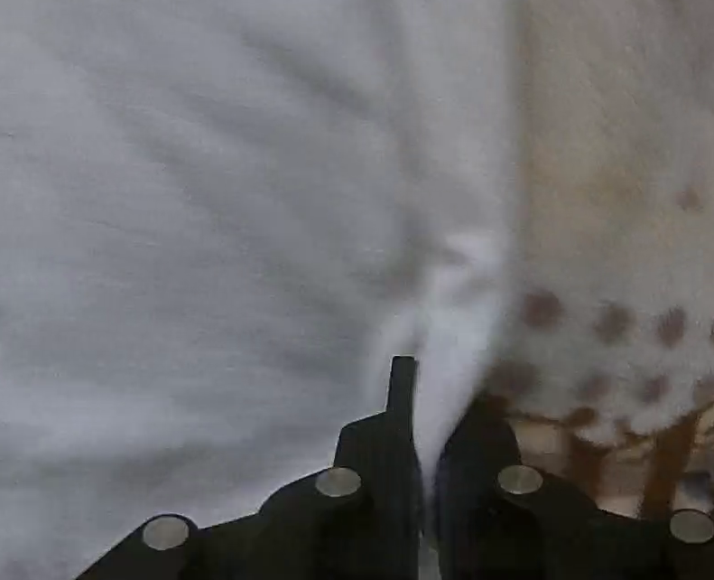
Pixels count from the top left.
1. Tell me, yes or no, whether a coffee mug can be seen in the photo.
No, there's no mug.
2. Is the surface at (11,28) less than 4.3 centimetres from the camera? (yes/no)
No
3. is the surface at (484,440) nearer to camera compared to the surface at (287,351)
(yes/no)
Yes
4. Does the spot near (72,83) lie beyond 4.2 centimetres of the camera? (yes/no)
Yes
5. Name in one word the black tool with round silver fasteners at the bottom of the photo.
Gripper
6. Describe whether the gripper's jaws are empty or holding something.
The jaws are holding a pinched piece of white fabric.
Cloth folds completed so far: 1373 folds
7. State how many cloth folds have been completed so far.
1373 folds
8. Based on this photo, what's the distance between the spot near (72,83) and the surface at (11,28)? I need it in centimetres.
2.0 centimetres
